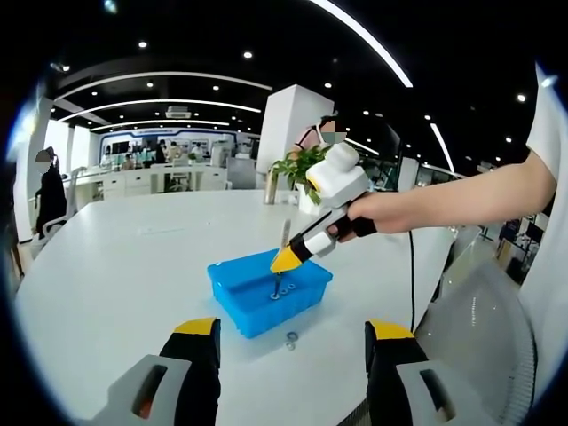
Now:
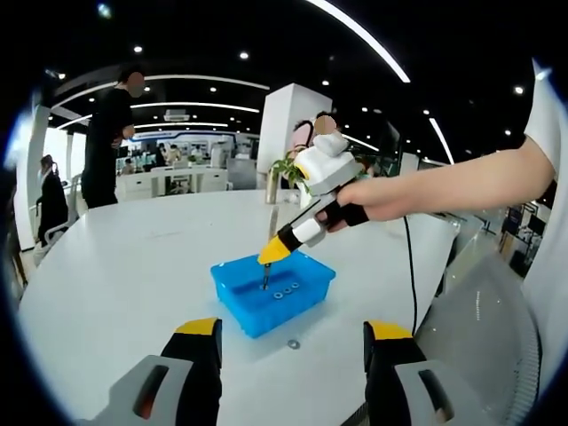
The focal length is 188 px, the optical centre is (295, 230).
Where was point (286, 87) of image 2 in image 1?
[288, 88]
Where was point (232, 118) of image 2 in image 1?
[233, 117]
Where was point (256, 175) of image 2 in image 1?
[256, 175]
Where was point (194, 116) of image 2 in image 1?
[196, 114]
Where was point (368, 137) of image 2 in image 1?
[369, 140]
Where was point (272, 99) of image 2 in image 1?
[274, 100]
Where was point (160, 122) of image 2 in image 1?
[161, 118]
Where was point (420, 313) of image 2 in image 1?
[417, 317]
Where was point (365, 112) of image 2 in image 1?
[366, 115]
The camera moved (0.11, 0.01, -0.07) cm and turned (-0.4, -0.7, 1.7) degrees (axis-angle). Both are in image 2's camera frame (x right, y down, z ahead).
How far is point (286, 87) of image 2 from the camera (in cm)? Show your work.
In image 1: (288, 88)
Lens distortion: too large to triangulate
Estimated depth: about 253.6 cm
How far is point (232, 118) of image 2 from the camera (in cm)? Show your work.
In image 1: (233, 117)
Lens distortion: too large to triangulate
Estimated depth: about 435.6 cm
